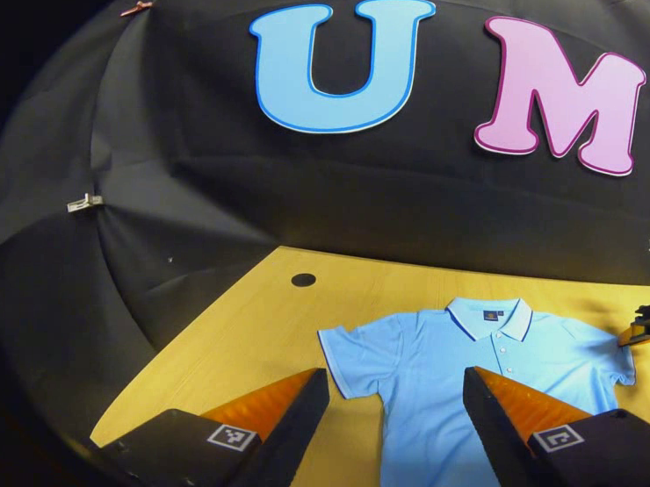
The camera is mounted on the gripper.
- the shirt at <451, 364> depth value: 33.6 centimetres
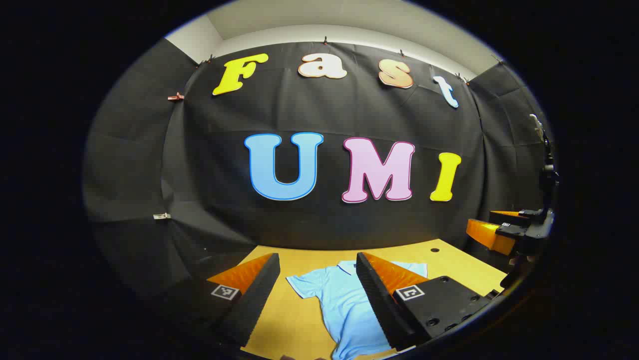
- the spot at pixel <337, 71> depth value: 63.0 centimetres
